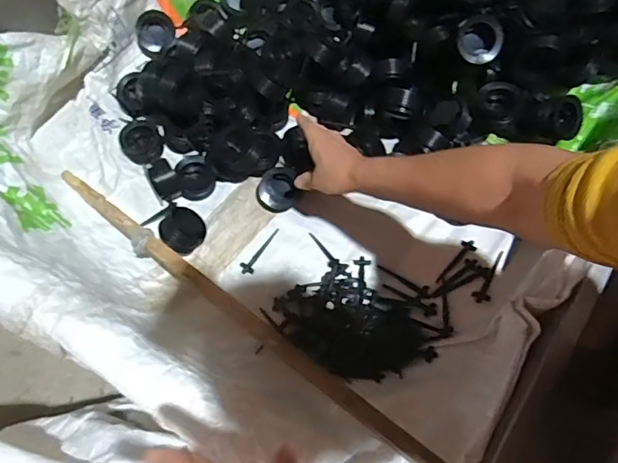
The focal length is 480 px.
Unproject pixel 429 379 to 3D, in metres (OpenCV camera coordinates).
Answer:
(0.142, 0.174, 0.563)

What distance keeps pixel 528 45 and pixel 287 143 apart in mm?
345

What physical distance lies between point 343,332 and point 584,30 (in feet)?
1.651

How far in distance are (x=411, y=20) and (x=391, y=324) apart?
41.4 cm

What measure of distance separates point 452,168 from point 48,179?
56.7 cm

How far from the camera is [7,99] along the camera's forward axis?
0.643 metres

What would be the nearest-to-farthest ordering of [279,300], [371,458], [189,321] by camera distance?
[371,458] → [189,321] → [279,300]

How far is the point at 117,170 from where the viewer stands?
709 millimetres

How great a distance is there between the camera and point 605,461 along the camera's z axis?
0.671 meters

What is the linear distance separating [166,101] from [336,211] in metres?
0.287

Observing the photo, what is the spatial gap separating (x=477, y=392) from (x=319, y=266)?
0.258 meters

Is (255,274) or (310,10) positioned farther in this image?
(310,10)

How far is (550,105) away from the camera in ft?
2.112

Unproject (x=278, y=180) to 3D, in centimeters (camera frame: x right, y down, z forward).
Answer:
(-4.4, -7.5, 70.3)

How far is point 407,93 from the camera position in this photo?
65.2cm

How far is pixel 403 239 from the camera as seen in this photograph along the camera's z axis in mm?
716

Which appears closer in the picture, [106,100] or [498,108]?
[498,108]

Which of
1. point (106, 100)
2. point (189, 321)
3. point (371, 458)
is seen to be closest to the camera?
point (371, 458)

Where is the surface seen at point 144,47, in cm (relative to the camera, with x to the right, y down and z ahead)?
(-25.4, -28.5, 74.4)

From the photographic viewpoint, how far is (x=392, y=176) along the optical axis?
481 mm

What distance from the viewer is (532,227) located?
14.85 inches

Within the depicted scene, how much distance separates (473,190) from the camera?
0.410m

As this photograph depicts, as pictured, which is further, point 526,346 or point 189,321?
point 189,321
